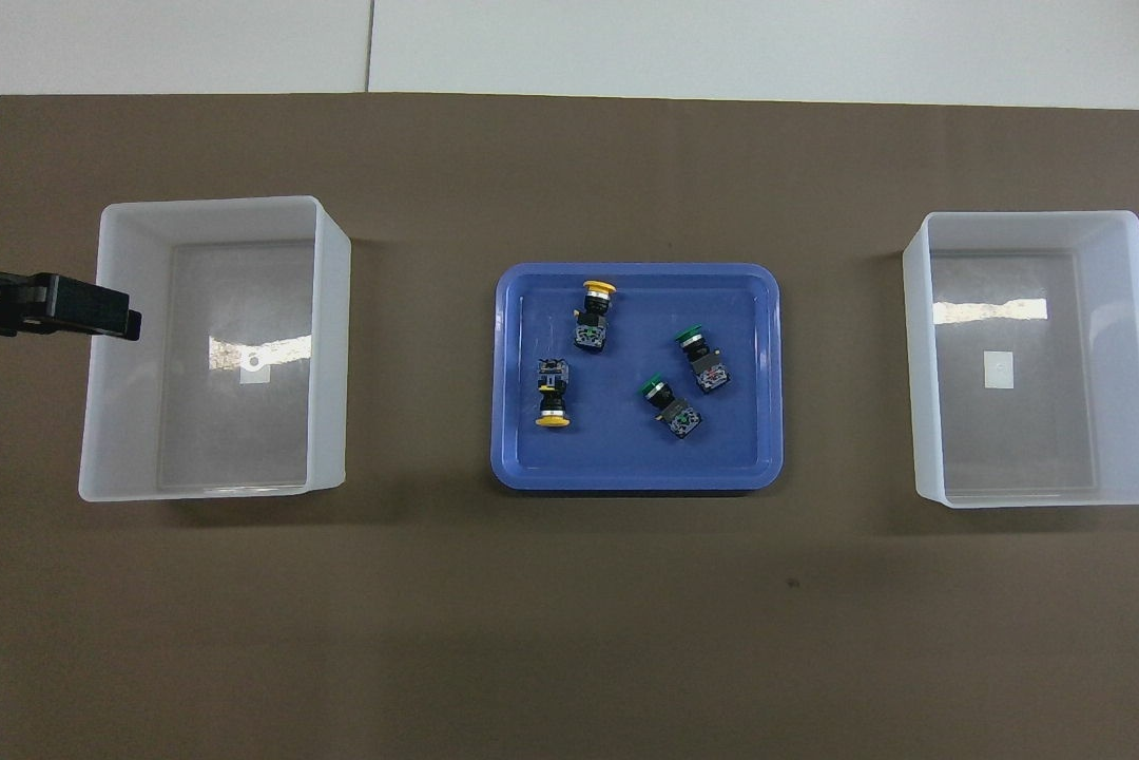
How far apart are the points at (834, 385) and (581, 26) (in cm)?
56.9
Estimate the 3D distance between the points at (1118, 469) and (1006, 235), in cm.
30.6
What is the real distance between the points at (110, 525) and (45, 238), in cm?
36.8
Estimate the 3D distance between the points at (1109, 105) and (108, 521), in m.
1.333
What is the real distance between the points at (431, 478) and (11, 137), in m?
0.709
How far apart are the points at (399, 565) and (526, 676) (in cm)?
19.7
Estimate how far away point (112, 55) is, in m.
0.940
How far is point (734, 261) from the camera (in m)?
0.897
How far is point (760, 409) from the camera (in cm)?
86.4
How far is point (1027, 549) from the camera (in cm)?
85.6
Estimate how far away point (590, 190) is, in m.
0.915
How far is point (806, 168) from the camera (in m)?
0.923
